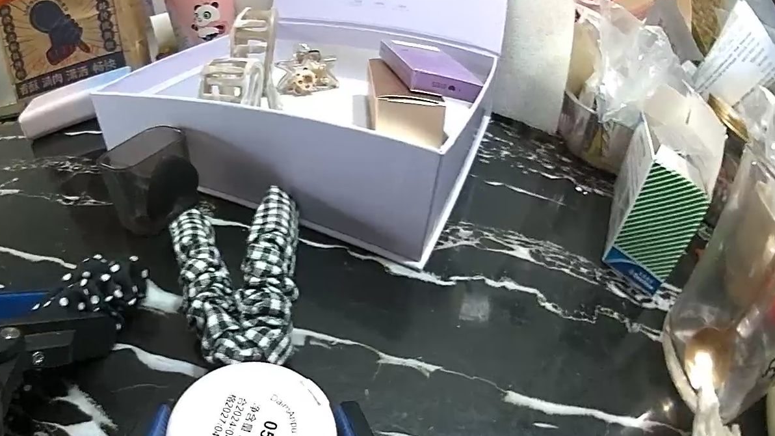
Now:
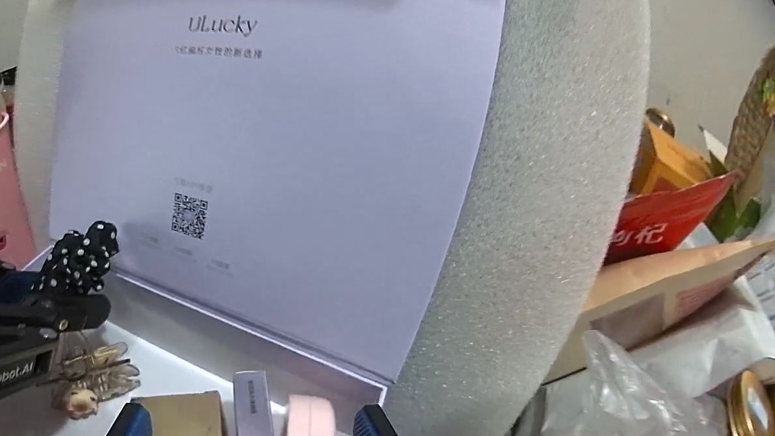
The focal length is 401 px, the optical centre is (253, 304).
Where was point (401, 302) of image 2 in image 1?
[492, 14]
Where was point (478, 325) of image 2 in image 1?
[531, 23]
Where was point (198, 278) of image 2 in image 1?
[386, 16]
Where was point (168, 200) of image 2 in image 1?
out of view
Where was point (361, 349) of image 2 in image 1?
[478, 38]
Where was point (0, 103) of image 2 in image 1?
out of view
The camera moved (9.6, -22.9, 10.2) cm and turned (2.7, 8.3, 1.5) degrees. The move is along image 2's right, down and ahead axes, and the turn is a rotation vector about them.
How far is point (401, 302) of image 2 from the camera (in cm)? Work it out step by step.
In image 1: (492, 14)
Lens distortion: too large to triangulate
Depth by eye ≈ 15.3 cm
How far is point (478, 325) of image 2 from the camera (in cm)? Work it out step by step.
In image 1: (531, 23)
Lens distortion: too large to triangulate
Depth by eye ≈ 14.2 cm
